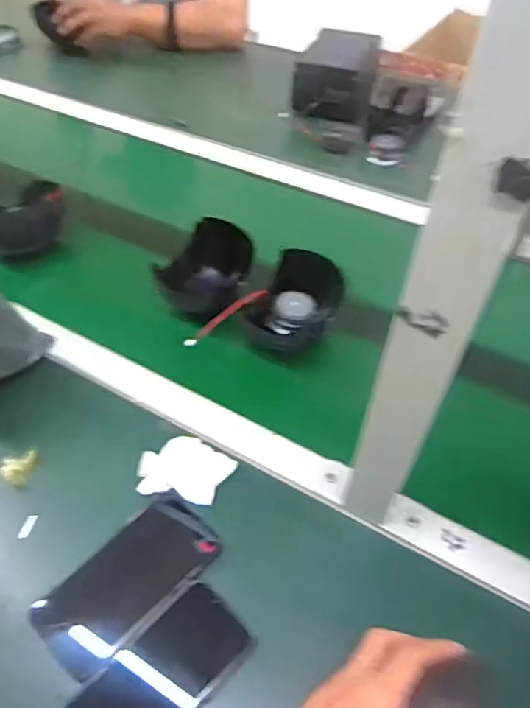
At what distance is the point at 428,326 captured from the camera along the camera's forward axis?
324 millimetres

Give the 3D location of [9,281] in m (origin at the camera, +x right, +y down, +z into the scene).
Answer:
(-0.353, -0.098, 0.748)

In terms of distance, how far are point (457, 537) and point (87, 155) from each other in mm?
1473

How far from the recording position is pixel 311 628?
19.50 inches

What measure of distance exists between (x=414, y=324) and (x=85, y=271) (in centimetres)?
57.8

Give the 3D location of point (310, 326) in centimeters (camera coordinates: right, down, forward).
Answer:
(5.0, -3.0, 63.4)

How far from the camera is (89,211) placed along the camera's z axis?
76.0 centimetres

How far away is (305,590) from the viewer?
50.5cm

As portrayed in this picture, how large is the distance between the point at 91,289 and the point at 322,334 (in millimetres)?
356

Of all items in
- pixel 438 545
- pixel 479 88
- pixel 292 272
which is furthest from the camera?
pixel 292 272

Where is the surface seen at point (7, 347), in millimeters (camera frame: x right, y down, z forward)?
(-272, -6, 567)

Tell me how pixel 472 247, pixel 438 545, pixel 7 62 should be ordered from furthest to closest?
1. pixel 7 62
2. pixel 438 545
3. pixel 472 247

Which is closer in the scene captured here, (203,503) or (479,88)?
(479,88)

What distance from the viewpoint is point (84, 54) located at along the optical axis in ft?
4.080

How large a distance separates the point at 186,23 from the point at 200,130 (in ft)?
0.683

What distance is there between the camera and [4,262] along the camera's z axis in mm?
736

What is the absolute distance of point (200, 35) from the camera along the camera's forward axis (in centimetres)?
119.9

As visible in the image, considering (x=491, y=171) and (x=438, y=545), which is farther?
(x=438, y=545)

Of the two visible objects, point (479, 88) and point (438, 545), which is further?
point (438, 545)

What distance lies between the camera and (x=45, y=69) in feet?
4.165

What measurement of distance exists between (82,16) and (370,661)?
1.276 metres

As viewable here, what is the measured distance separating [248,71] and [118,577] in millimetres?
1126

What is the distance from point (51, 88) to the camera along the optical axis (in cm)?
129.8
